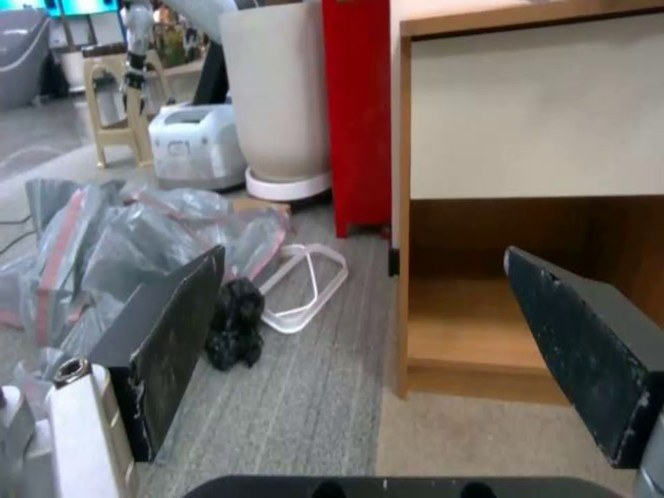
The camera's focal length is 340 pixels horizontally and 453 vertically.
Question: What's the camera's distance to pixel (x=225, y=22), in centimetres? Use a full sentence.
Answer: The z-distance from the camera to pixel (x=225, y=22) is 100.9 centimetres.

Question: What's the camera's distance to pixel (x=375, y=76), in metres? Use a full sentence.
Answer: The z-distance from the camera to pixel (x=375, y=76) is 0.846 metres.

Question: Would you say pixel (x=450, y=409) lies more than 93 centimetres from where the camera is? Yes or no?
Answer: No

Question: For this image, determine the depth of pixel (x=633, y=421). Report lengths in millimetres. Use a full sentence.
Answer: Along the camera's viewing axis, pixel (x=633, y=421) is 74 millimetres out.

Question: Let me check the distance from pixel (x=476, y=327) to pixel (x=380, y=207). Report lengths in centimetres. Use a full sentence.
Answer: The 3D distance between pixel (x=476, y=327) and pixel (x=380, y=207) comes to 45.3 centimetres.

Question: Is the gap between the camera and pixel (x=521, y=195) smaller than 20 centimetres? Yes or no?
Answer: No

